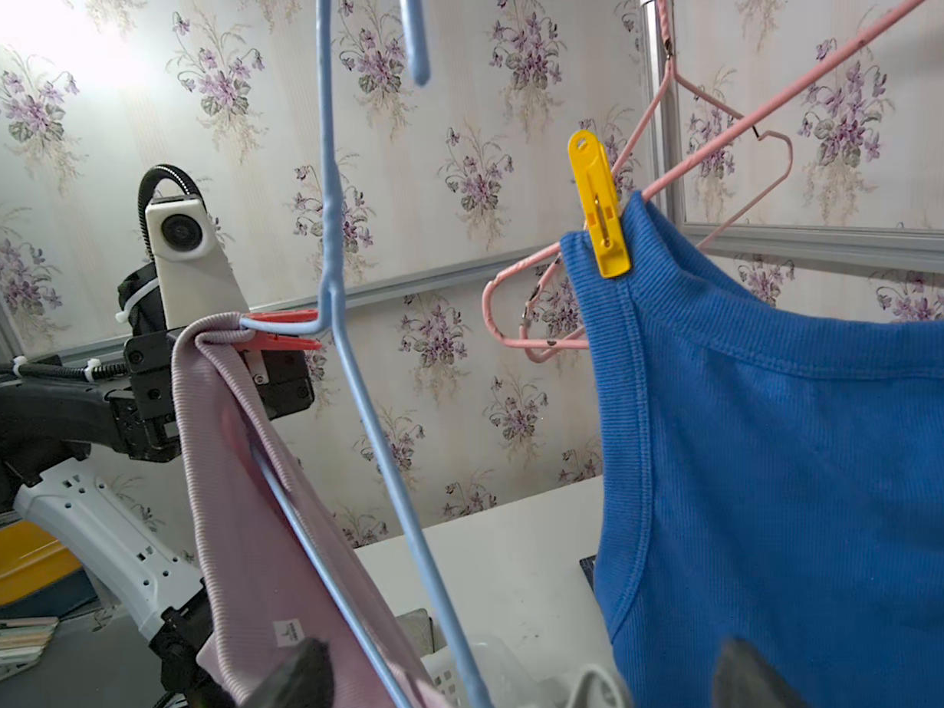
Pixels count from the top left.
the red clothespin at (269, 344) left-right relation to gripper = left
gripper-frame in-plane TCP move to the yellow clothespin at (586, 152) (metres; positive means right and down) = [0.03, -0.07]
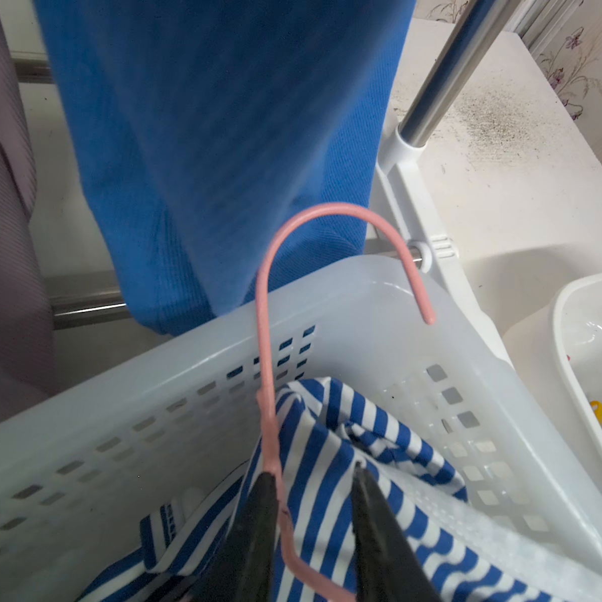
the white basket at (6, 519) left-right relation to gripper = left
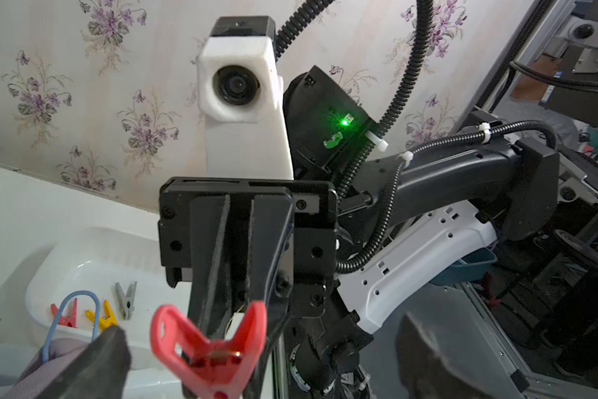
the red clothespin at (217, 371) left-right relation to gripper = left
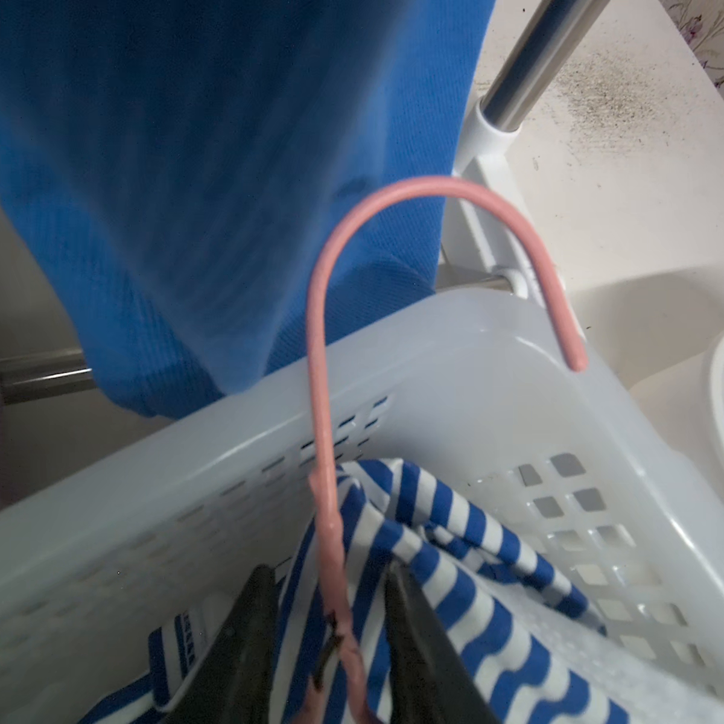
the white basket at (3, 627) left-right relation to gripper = left
